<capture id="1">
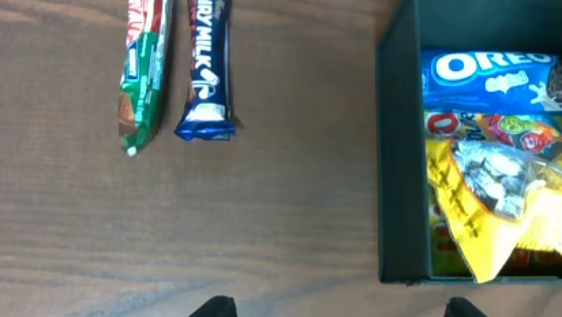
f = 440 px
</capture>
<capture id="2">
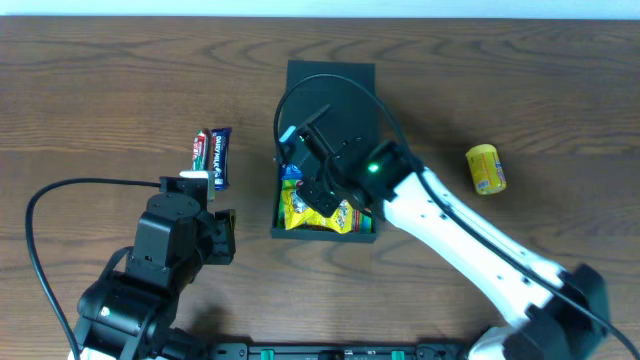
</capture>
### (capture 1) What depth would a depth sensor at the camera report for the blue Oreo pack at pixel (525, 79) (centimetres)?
~29.1 cm

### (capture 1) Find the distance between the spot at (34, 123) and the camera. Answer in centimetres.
~31.3 cm

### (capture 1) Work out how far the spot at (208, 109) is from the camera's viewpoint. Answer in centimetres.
~29.4 cm

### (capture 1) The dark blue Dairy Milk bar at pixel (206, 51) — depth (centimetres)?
~30.4 cm

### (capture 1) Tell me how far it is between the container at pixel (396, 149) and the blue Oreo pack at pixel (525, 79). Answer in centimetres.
~11.0 cm

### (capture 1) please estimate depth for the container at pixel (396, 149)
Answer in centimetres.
~27.5 cm

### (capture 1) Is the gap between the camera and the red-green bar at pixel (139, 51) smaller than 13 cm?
nope

